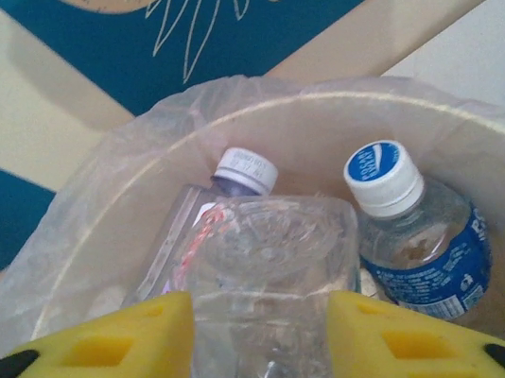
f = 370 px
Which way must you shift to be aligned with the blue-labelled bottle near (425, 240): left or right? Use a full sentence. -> Relative to the gripper, the blue-labelled bottle near (425, 240) is on the right.
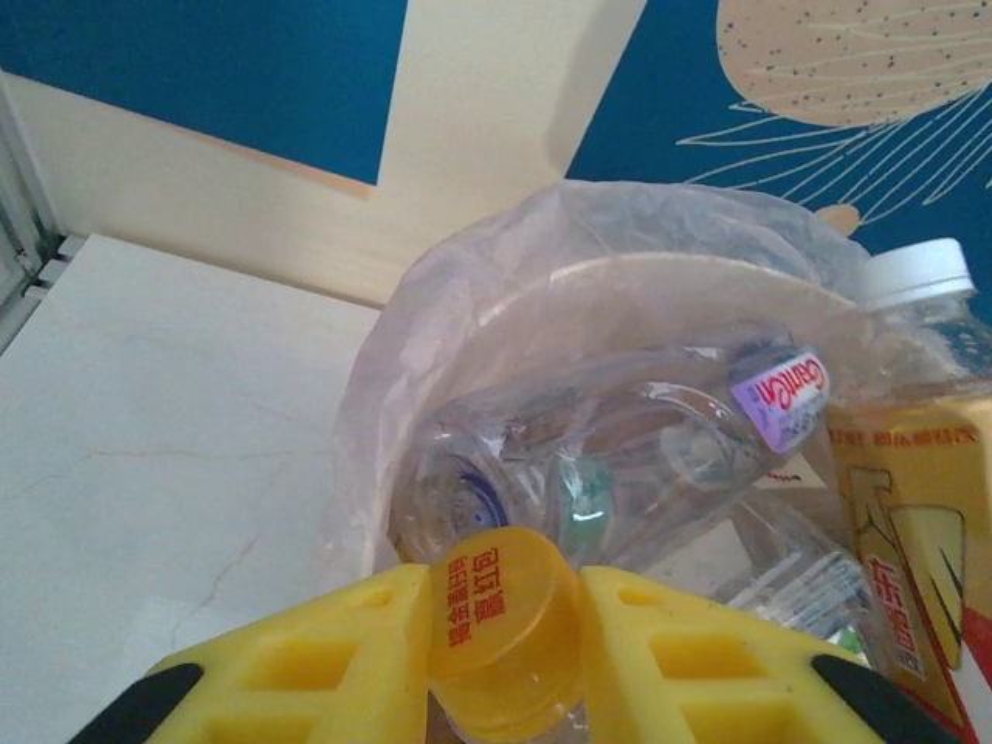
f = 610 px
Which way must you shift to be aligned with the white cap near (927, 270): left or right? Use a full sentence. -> Relative to the gripper, the white cap near (927, 270) is on the right.
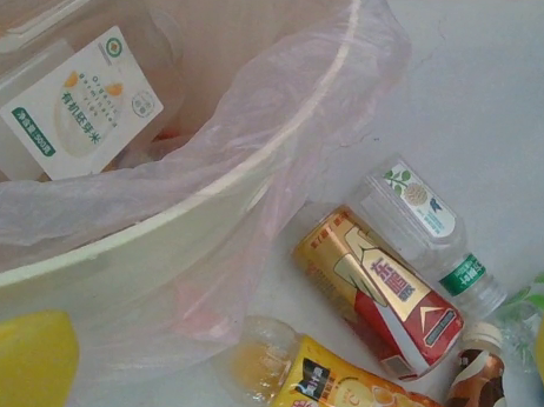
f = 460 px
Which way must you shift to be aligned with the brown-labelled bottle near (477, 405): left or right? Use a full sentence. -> Relative to the gripper, the brown-labelled bottle near (477, 405) is on the right.
